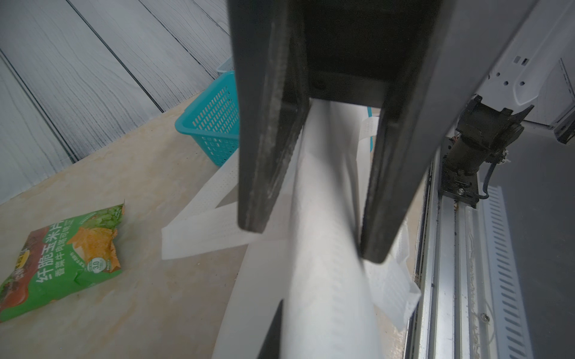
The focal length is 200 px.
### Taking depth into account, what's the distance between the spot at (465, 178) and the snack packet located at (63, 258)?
The spot at (465, 178) and the snack packet located at (63, 258) sit about 67.4cm from each other.

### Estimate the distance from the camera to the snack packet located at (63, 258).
The distance from the camera to the snack packet located at (63, 258) is 26.6cm.

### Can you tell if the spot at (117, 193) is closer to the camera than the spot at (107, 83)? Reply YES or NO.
YES.

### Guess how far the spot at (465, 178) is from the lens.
The spot at (465, 178) sits 40.6cm from the camera.

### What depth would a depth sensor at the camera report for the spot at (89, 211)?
Measured from the camera, the spot at (89, 211) is 35.5cm away.

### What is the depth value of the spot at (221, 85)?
The distance between the lens and the spot at (221, 85) is 46.5cm.

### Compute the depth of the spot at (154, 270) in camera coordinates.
The z-distance from the camera to the spot at (154, 270) is 29.6cm.

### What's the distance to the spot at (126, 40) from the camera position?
The camera is separated from the spot at (126, 40) by 46.9cm.

